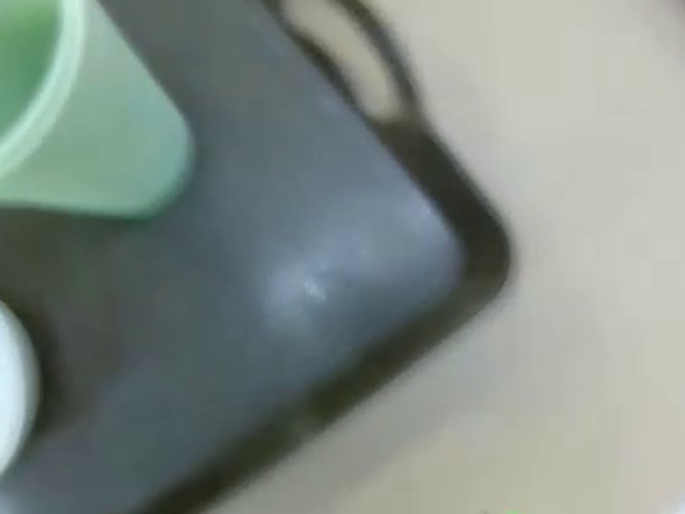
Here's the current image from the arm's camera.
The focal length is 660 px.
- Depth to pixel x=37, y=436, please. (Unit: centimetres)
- ~29.7 cm
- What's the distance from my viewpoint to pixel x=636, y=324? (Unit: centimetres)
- ~33.4 cm
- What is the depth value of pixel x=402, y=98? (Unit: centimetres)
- ~32.3 cm
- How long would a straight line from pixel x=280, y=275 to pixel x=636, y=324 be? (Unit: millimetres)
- ~193 mm
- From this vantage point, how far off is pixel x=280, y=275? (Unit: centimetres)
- ~31.1 cm
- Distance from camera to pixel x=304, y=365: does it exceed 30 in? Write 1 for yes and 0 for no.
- 0
